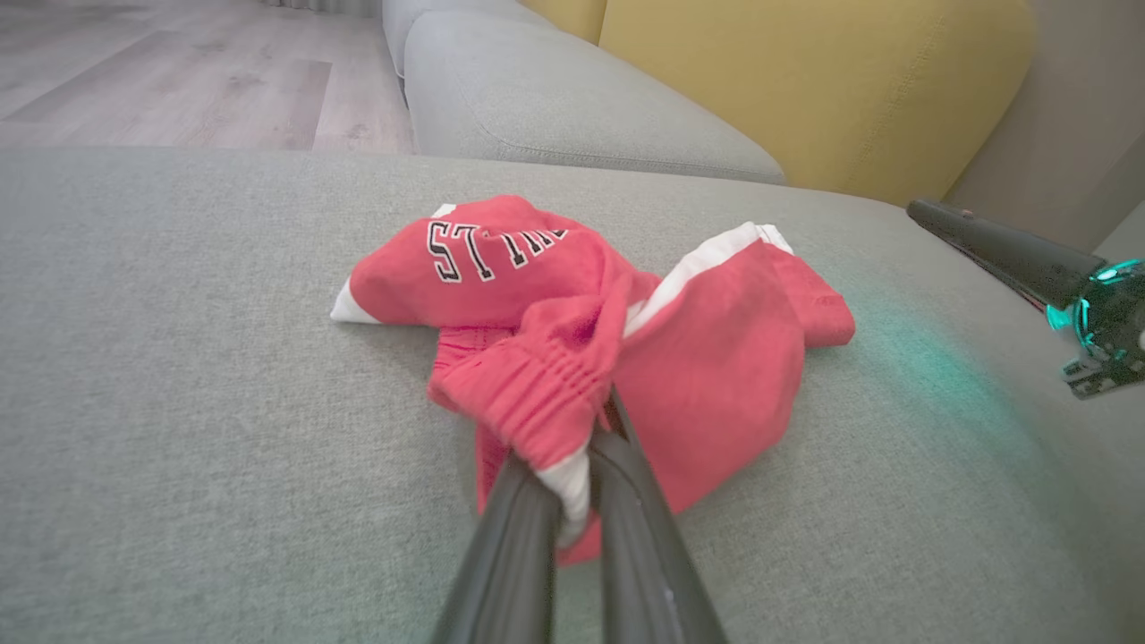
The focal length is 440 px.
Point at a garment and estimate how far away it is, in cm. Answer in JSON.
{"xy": [547, 368], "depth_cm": 9.0}
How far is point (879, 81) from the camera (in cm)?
65.3
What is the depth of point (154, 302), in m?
0.178
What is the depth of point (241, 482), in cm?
13.6
